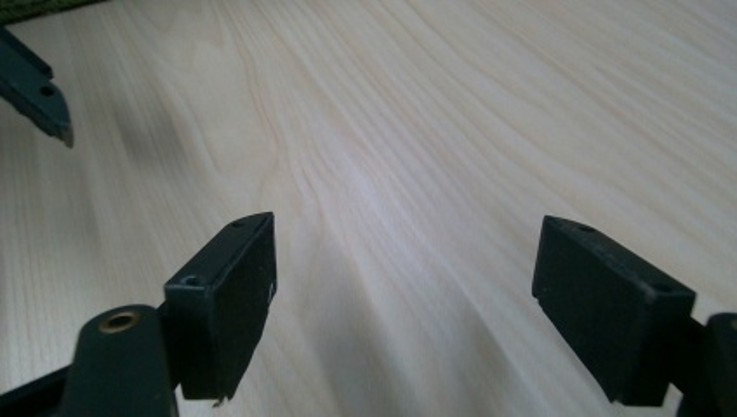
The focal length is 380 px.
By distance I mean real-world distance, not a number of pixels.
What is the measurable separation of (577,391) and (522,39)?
179 mm

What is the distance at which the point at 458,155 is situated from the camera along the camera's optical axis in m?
0.16

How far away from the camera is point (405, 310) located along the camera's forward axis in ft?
0.42

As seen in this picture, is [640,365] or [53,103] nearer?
[640,365]

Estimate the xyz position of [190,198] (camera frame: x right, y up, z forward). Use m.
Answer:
(-0.071, 0.004, 0.151)

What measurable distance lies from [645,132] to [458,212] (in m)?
0.10

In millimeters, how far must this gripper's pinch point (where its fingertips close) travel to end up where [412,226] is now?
34

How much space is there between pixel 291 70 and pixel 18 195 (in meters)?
0.13

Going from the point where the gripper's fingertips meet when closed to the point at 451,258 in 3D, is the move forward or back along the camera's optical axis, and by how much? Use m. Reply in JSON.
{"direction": "forward", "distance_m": 0.026}

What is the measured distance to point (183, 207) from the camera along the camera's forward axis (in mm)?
149

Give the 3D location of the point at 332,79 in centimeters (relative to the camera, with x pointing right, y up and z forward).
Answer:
(-1.8, 6.5, 19.0)

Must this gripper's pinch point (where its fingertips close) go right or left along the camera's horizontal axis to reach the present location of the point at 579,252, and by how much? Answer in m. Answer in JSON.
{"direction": "right", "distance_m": 0.036}

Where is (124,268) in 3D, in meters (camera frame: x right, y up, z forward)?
(-0.088, -0.022, 0.135)

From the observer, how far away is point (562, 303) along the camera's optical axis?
0.281ft

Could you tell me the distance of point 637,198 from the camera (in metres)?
0.15

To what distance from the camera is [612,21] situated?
220 millimetres

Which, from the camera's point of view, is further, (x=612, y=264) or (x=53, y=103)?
(x=53, y=103)

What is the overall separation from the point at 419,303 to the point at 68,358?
11.4cm

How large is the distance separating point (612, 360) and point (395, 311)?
0.222 ft

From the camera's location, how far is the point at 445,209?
14.9 cm

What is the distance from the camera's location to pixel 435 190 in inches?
6.07

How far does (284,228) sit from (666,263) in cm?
14.2

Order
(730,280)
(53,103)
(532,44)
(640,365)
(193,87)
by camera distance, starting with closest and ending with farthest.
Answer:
1. (640,365)
2. (53,103)
3. (730,280)
4. (193,87)
5. (532,44)

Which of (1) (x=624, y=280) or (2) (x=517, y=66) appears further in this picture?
(2) (x=517, y=66)

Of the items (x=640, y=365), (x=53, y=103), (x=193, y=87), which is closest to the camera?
(x=640, y=365)

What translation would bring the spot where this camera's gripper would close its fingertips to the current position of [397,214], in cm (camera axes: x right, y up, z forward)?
(0.3, 0.4, 3.5)

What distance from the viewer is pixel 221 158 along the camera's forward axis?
0.533 feet
